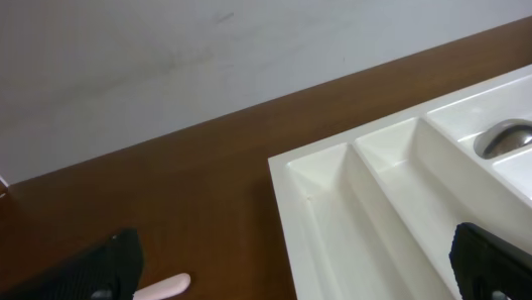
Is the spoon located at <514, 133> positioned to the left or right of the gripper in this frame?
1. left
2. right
2
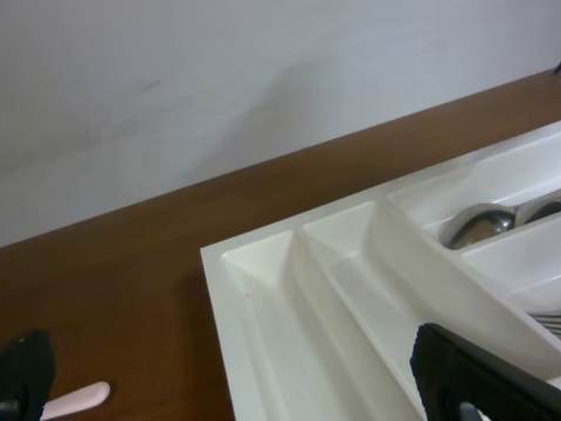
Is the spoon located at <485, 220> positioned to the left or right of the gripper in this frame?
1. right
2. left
1
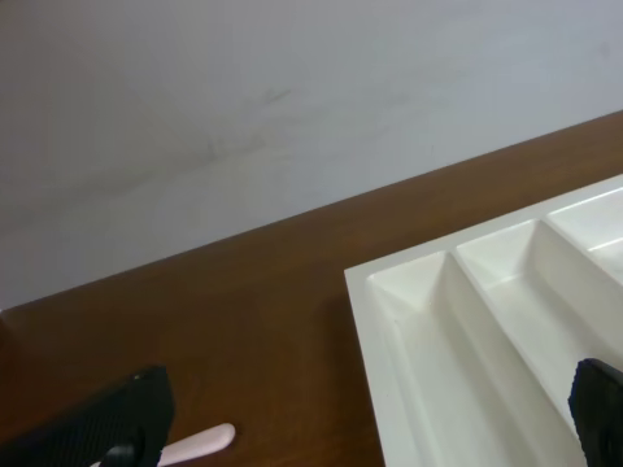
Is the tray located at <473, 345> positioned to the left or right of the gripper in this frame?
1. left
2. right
2
